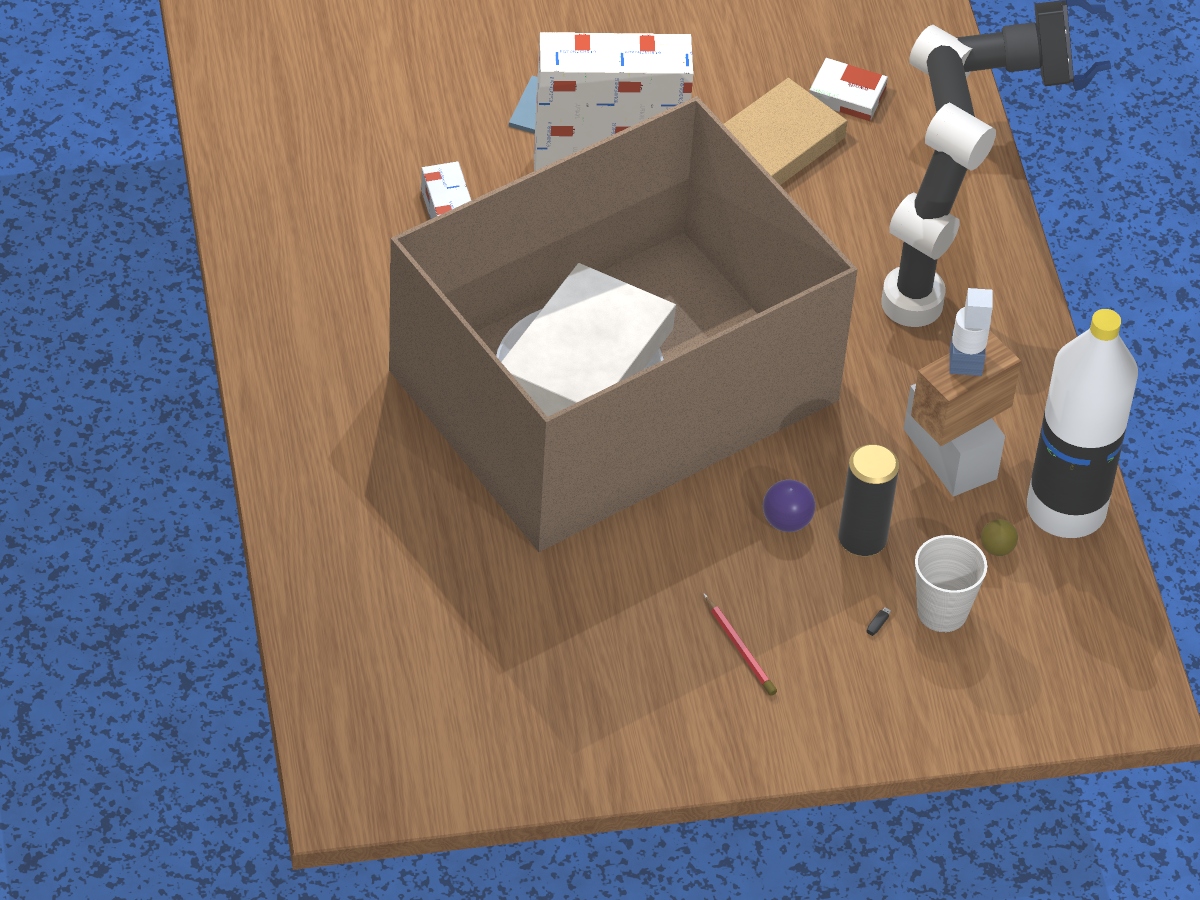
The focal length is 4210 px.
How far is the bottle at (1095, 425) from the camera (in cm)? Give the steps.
Real span ≈ 8.5 cm
Edge pixels: (1044, 415), (1124, 431)
Apparent span = √((1124 − 1044)² + (431 − 415)²) = 82 px
Distance = focal length × real span / apparent span = 4210 × 8.5 / 82 = 436.4 cm
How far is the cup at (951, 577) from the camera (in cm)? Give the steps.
Real span ≈ 10.2 cm
Edge pixels: (951, 535), (951, 631)
Apparent span = 631 − 535 = 96 px
Distance = focal length × real span / apparent span = 4210 × 10.2 / 96 = 447.3 cm
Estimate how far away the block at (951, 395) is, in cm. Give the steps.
Real span ≈ 13.0 cm
Edge pixels: (913, 417), (1018, 358)
Apparent span = √((1018 − 913)² + (417 − 358)²) = 120 px
Distance = focal length × real span / apparent span = 4210 × 13.0 / 120 = 456.1 cm
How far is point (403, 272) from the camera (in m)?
4.500
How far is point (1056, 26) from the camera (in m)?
4.791
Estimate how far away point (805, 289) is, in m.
4.606
